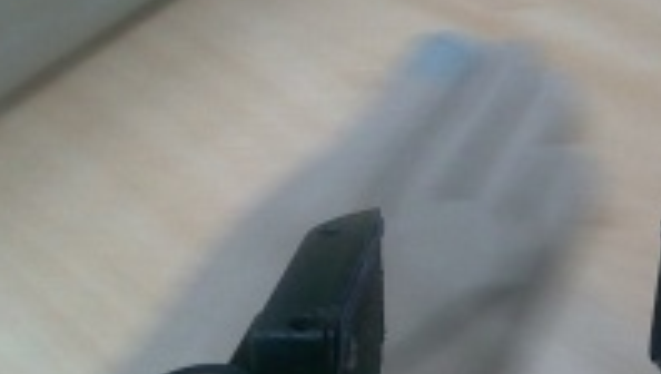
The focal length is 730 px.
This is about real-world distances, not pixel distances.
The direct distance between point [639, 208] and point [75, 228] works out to 0.16 meters.
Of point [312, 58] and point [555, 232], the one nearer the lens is point [555, 232].
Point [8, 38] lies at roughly 0.24 meters from the camera.
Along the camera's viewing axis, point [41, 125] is 0.25 meters out.
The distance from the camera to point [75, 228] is 0.22 meters.
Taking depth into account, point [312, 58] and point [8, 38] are 0.09 meters apart.
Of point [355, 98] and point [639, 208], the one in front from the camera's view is point [639, 208].
